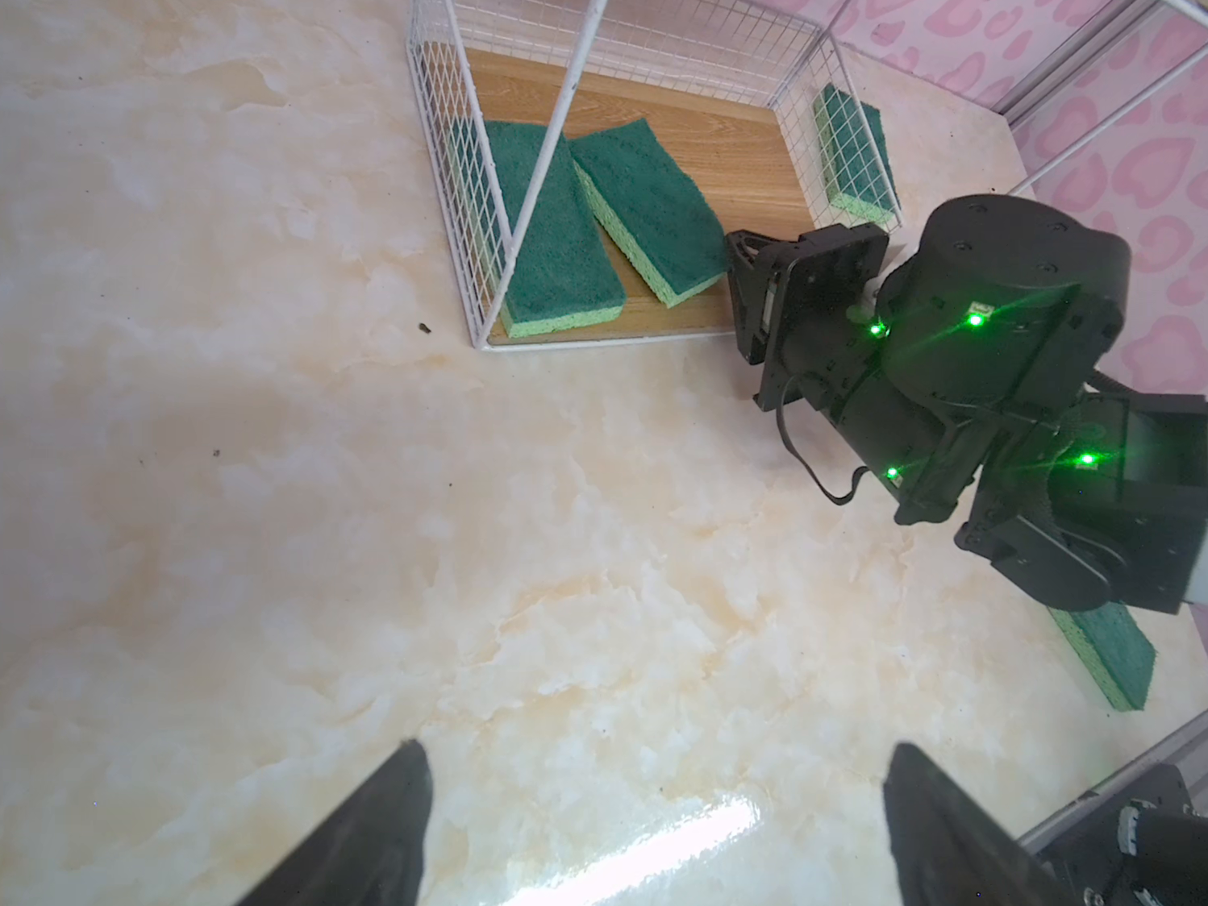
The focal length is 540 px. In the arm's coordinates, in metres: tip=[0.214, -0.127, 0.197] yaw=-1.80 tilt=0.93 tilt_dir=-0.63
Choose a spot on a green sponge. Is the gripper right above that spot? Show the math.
Green sponge: pixel (655, 214)
Spot straight below the gripper: (473, 713)
Gap right in the image: about 0.074 m
Gap up in the image: about 0.274 m
Image right, in the arm's axes = (cos(yaw), sin(yaw)) = (cos(-1.80), sin(-1.80)) = (-0.227, -0.974)
Image up, in the arm's axes = (-sin(yaw), cos(yaw)) = (0.974, -0.227)
Move = gap right * image right + gap up * image up = 0.074 * (-0.227, -0.974) + 0.274 * (0.974, -0.227) = (0.250, -0.134) m
Goal = tip + move = (0.214, -0.127) + (0.250, -0.134) = (0.464, -0.261) m
Length of the move = sqrt(0.250^2 + (-0.134)^2) = 0.284 m
Lined up (within 0.02 m)? 0.284 >= 0.02, so no
